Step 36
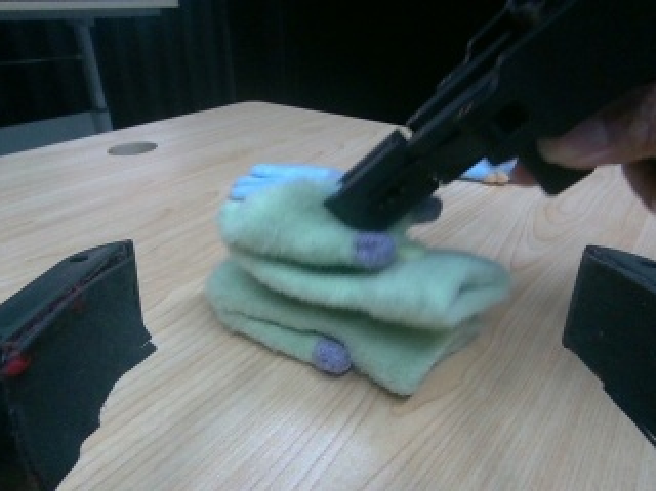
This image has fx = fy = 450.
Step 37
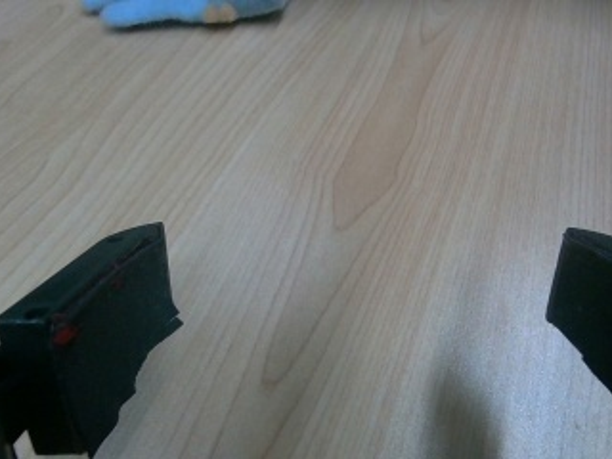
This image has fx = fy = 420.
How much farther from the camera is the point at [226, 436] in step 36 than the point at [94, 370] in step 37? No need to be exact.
8 cm
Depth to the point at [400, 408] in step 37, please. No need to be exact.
Approx. 11 cm
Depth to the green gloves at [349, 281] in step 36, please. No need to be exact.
Approx. 16 cm
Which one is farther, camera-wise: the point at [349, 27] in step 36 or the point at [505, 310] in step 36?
The point at [349, 27] in step 36
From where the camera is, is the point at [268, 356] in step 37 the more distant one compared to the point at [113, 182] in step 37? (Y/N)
N
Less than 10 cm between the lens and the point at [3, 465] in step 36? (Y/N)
Y
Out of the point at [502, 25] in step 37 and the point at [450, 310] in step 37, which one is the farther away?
The point at [502, 25] in step 37
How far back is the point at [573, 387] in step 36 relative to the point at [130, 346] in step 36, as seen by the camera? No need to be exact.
Approx. 8 cm
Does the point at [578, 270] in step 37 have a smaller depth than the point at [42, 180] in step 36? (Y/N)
Y
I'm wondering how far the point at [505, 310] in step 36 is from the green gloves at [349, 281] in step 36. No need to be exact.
Approx. 10 cm
